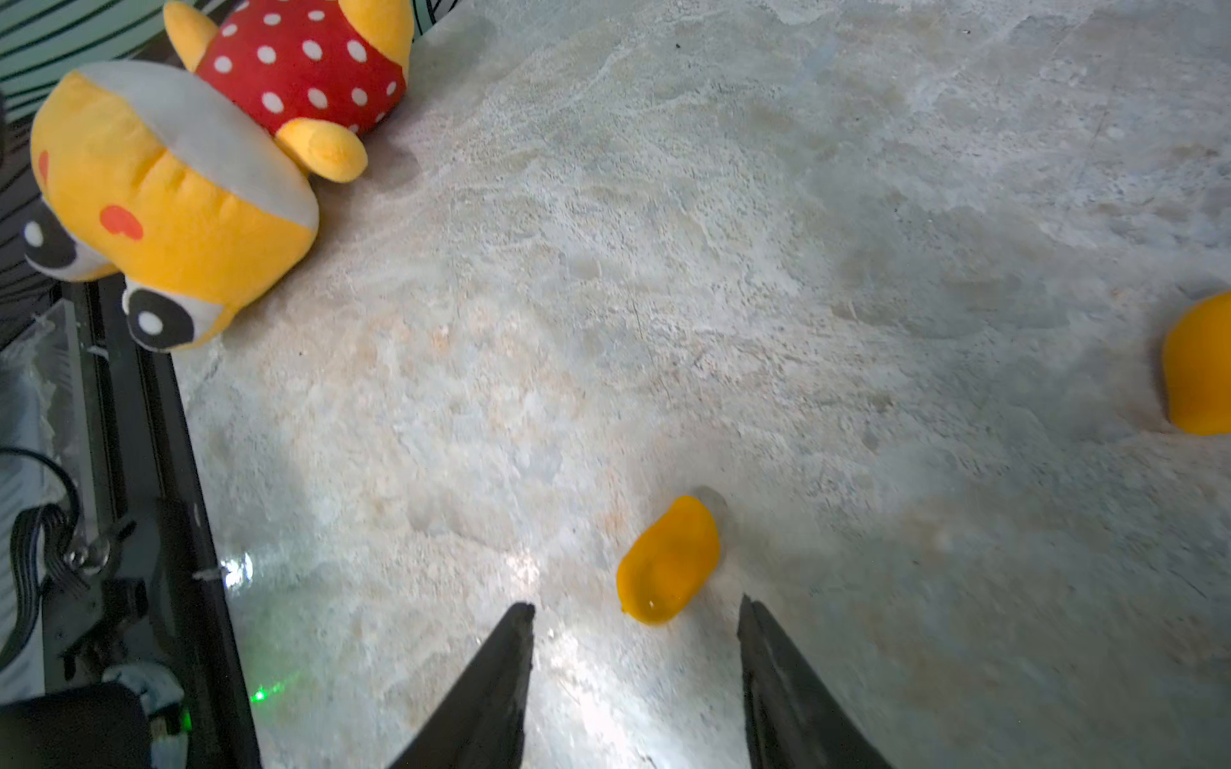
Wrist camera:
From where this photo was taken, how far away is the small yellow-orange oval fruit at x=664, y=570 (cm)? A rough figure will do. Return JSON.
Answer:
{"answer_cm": 13}
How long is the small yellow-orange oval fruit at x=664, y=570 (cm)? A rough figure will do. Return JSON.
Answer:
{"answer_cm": 4}
